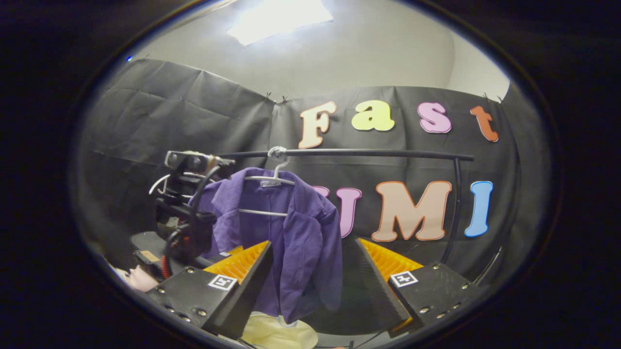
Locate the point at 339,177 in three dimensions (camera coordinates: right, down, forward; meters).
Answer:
(0.136, -0.008, 0.730)

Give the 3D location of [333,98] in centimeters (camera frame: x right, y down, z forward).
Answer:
(15.2, -63.1, 92.7)

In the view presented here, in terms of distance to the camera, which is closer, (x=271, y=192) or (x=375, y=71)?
(x=271, y=192)

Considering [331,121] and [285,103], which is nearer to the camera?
[331,121]

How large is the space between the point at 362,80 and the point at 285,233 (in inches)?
47.75

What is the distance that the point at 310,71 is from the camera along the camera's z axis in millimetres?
945

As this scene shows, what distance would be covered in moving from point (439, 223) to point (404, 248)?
20.5 centimetres

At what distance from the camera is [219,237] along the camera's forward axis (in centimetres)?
24.8

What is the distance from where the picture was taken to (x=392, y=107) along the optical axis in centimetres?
73.1

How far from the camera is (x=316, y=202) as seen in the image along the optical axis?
0.40 metres

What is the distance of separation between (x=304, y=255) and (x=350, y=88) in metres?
1.15

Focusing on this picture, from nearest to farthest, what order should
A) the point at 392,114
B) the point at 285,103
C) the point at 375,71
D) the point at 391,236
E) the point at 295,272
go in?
the point at 295,272 < the point at 391,236 < the point at 392,114 < the point at 375,71 < the point at 285,103

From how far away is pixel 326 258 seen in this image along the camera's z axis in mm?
370

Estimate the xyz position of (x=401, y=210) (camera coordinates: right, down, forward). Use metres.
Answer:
(0.381, 0.153, 0.557)

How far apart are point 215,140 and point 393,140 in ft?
2.97

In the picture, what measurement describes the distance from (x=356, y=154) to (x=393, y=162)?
39.5 cm

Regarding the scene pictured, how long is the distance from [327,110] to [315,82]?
1.327 ft

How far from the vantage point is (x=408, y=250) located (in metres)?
0.51

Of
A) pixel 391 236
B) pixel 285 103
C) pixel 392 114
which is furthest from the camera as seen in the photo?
pixel 285 103

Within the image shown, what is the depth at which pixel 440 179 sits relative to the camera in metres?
0.51

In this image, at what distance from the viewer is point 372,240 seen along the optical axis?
58.9cm

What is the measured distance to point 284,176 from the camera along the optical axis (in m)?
0.38
